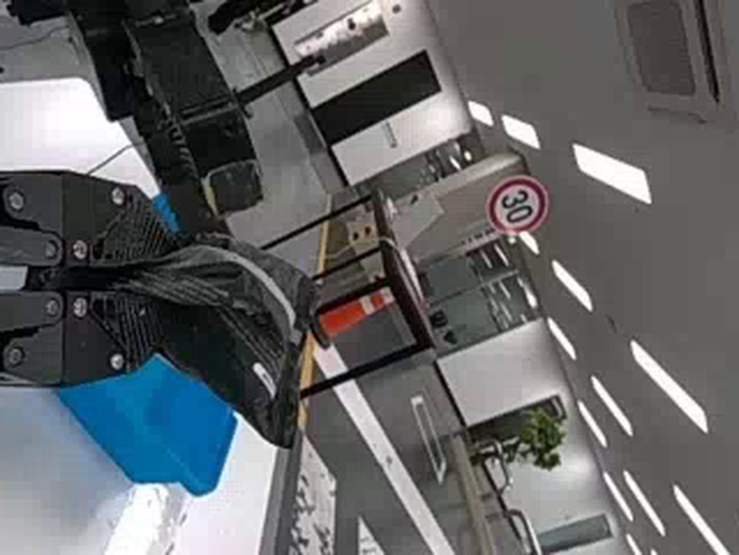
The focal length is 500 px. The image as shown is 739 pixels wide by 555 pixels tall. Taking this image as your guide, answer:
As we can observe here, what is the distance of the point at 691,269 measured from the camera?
3.566m

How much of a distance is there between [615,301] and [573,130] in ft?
5.831

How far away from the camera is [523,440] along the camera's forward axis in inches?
294.03

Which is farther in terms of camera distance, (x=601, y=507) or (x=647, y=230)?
(x=601, y=507)

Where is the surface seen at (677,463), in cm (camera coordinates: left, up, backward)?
(-306.5, -185.9, -519.8)

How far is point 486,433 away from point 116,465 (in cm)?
784.7

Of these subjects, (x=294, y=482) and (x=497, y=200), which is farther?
(x=497, y=200)

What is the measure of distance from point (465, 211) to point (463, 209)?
0.038m

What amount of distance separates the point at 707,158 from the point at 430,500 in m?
3.743

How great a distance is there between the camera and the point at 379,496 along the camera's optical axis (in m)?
3.611

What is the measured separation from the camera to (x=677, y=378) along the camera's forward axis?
176.70 inches

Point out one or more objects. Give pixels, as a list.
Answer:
- crumpled black package [236,322]

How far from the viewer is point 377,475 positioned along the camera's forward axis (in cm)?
380.1

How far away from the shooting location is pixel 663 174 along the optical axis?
340.7 cm

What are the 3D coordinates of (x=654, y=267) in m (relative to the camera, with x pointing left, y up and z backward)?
(-2.214, 0.082, -4.050)

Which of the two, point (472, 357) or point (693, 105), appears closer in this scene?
point (693, 105)

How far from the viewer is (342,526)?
2.788 m

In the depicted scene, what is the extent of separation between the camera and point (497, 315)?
8.119 m
